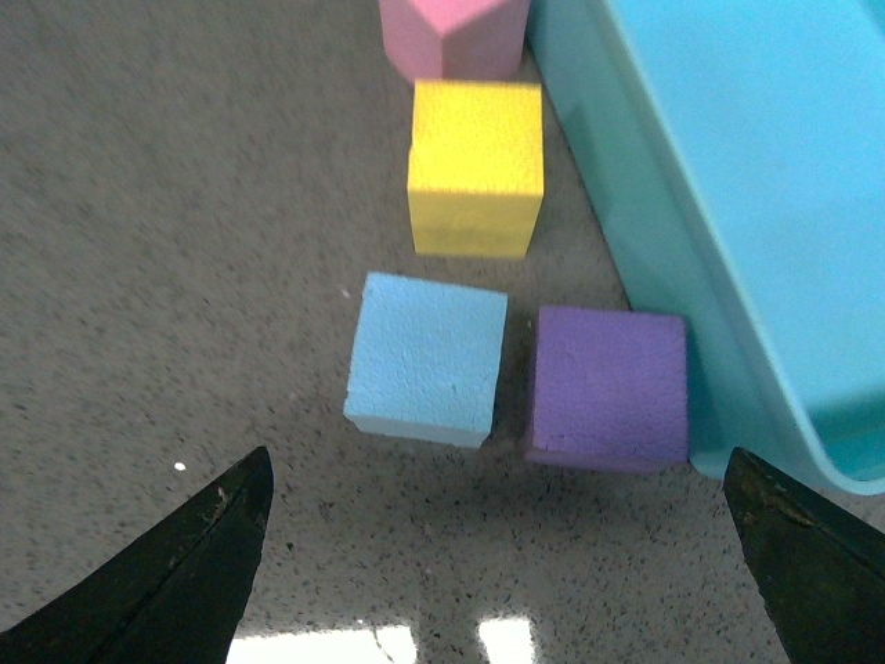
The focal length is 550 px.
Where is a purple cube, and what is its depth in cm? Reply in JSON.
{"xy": [610, 400], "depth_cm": 20.8}
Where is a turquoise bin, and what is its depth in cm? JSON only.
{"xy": [723, 123], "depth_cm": 31.6}
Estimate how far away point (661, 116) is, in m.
0.201
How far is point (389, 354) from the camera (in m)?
0.217
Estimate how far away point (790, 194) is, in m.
0.301
